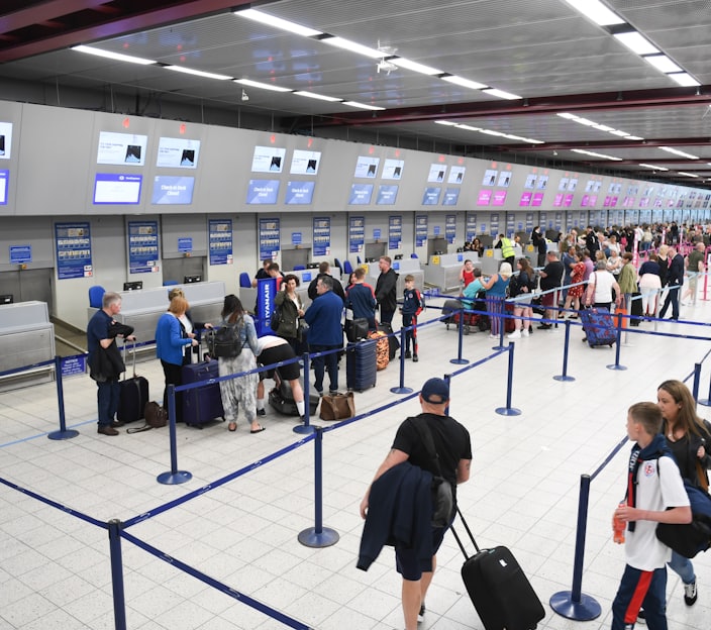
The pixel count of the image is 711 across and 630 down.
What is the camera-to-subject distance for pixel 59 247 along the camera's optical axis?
10.2 m

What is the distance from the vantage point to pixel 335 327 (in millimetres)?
8023

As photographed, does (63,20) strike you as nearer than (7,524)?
No

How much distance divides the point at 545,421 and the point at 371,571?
3.74 meters

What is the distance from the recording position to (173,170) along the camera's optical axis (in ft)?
34.9

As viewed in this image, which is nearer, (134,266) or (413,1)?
(413,1)

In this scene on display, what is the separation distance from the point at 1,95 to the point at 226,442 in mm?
6671

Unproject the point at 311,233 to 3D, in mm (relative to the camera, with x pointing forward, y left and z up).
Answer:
(15102, 1040, 1924)

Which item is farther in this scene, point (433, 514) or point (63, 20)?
point (63, 20)

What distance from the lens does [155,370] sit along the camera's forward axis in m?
9.90

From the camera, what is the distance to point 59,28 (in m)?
6.57

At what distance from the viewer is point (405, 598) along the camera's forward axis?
3.39m

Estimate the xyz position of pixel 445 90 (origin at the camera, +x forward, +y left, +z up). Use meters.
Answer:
(10.34, -1.46, 3.64)

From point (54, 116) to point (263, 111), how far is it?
207 inches

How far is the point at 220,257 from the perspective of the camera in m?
13.0

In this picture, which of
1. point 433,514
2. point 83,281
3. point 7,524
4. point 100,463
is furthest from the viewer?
point 83,281

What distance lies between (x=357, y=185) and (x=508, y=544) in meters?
11.2

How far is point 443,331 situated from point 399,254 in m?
5.60

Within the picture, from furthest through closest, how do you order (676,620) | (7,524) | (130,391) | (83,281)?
(83,281)
(130,391)
(7,524)
(676,620)

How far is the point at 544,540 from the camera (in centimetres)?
469

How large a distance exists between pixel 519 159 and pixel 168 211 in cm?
1822

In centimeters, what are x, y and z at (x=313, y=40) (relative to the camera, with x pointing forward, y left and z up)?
(698, 46, 300)

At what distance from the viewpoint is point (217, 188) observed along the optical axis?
11.6 meters
